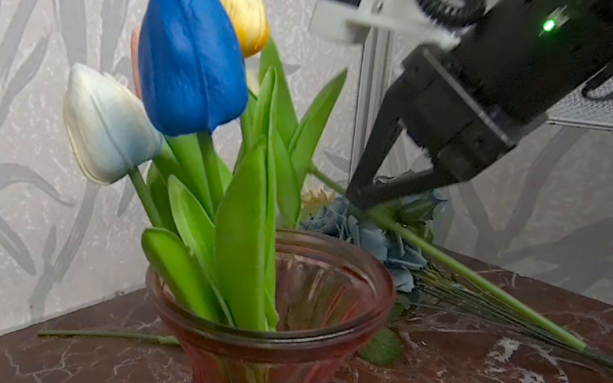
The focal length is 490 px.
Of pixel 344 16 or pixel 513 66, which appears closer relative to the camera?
pixel 513 66

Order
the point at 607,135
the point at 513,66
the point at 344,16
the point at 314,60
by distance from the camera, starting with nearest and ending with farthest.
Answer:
the point at 513,66 → the point at 344,16 → the point at 607,135 → the point at 314,60

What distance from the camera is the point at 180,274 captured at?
0.532 ft

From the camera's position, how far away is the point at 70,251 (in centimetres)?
58.1

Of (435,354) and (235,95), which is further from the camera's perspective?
(435,354)

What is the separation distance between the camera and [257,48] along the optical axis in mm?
213

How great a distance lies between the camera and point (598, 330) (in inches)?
25.80

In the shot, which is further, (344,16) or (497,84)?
(344,16)

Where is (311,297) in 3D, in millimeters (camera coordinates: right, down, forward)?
(0, 48, 243)

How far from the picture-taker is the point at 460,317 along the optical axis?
64.8 cm

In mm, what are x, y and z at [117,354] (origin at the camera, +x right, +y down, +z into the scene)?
(-199, 164, 486)

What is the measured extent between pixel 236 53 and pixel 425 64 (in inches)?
6.46

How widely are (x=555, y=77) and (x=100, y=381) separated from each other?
16.10 inches

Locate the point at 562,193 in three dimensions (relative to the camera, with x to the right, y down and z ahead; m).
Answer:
(0.315, 0.010, 0.801)

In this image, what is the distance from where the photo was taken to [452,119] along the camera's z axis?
29.1 cm

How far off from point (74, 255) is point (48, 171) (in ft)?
0.369

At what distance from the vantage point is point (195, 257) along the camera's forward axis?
17.3 cm

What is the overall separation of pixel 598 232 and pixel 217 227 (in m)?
0.719

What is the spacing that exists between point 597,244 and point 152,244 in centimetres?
74.8

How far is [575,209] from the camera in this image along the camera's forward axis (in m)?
0.792

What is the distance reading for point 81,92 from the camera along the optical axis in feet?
0.565

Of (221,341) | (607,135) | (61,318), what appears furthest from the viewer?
(607,135)

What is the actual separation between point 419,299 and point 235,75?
0.572 m
